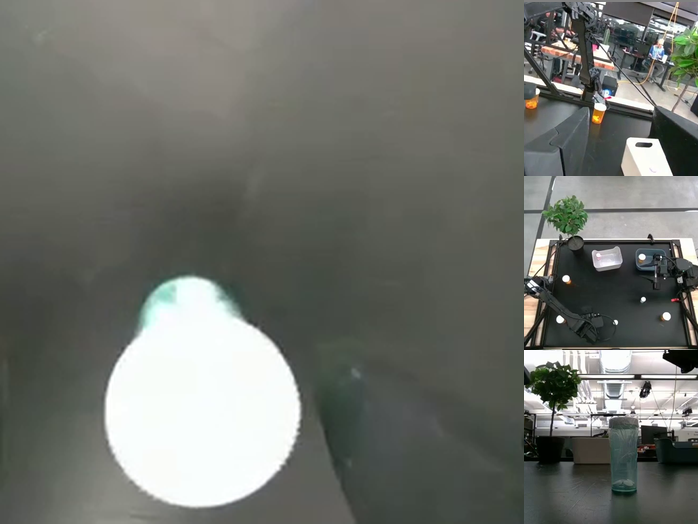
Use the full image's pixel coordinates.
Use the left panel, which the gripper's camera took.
What's the distance to the point at (482, 224) from the camera position? No need to be exact. Use a full sentence.
Measured from the camera, the point at (482, 224) is 162 mm away.
When you look at this photo, can you tell me which of the two, the point at (439, 233) or the white-capped medicine bottle at (201, 416), is positioned farther away from the camera that took it? Use a full sentence.
As for the point at (439, 233) and the white-capped medicine bottle at (201, 416), the farther away is the point at (439, 233).
The point at (252, 112) is how far from the camera? No need to be exact. Use a full sentence.
Looking through the camera, the point at (252, 112) is about 152 mm away.
Now find how far the point at (211, 48) is from the point at (33, 147). No need to be exact. Use a full sentence.
In the real scene, the point at (33, 147) and the point at (211, 48) are separated by 44 mm, point to point.
Measure the white-capped medicine bottle at (201, 416) to the point at (439, 233), straight line. No need to be exact. Use a full sentence.
A straight line from the white-capped medicine bottle at (201, 416) to the point at (439, 233) would be 88 mm long.
Would you say the point at (389, 486) or the point at (416, 350) is farther from the camera? Use a full sentence.
Depth comparison of the point at (389, 486) and the point at (416, 350): the farther is the point at (416, 350).
Tell me the distance between the camera and the point at (33, 147). No need to be exact. Tell me briefly.
The depth of the point at (33, 147) is 145 mm.
Give the depth of the point at (211, 48) relative to the camera. No need to be exact. Use a full sentence.
Measured from the camera, the point at (211, 48) is 149 mm away.
